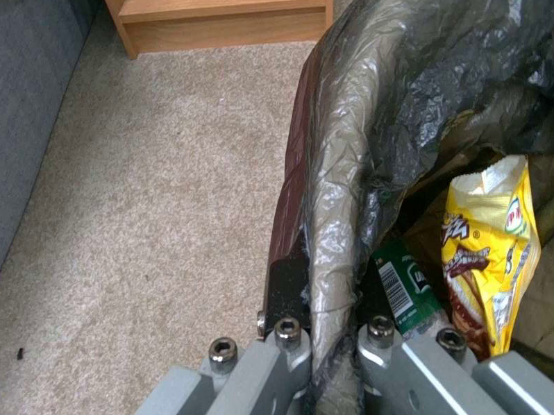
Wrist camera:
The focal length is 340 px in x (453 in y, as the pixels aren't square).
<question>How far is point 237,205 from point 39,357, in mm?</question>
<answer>Around 287 mm.</answer>
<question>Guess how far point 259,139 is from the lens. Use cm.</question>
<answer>Maybe 54.7 cm.</answer>
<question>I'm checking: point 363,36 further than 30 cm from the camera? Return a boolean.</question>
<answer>False</answer>
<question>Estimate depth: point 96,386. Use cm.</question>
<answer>Around 40.2 cm.</answer>
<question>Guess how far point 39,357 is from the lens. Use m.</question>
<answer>Around 0.428 m.</answer>
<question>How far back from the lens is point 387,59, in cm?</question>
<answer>Looks like 12.4 cm.</answer>
